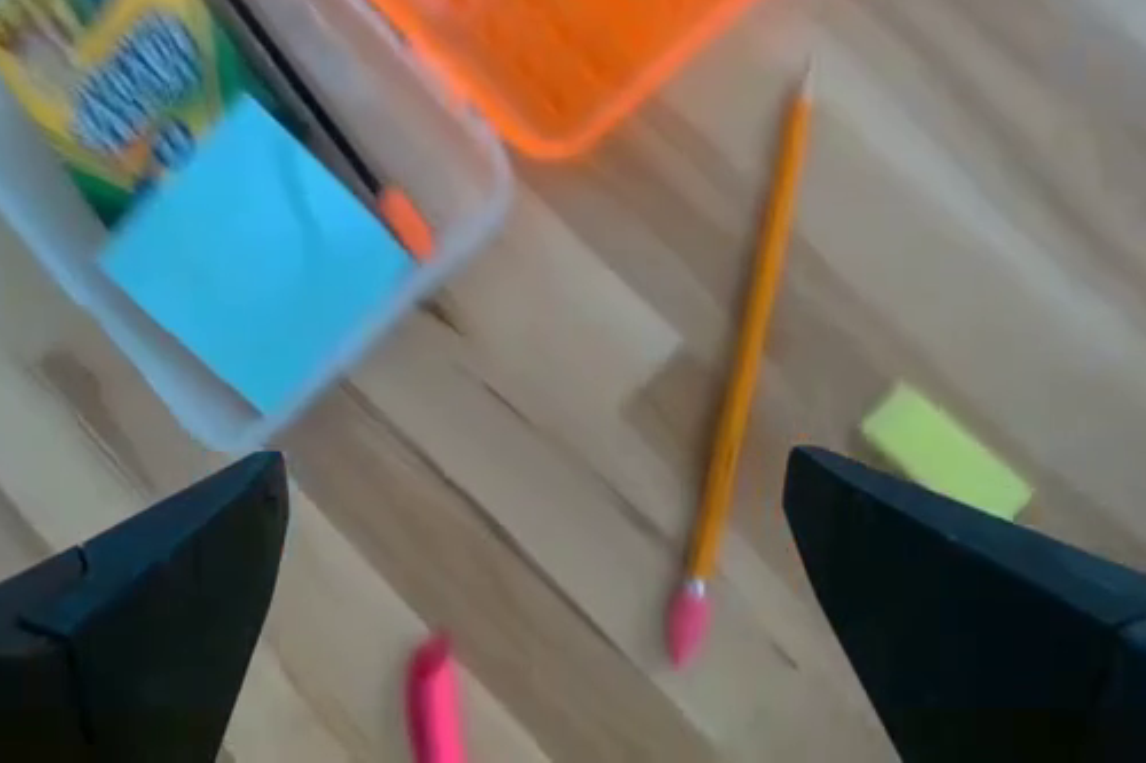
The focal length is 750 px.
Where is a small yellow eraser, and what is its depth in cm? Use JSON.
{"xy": [943, 452], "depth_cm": 23.7}
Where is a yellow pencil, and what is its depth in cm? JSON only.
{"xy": [746, 351], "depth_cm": 24.2}
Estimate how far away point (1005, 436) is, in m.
0.236
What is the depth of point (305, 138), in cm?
25.4
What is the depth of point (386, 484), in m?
0.255
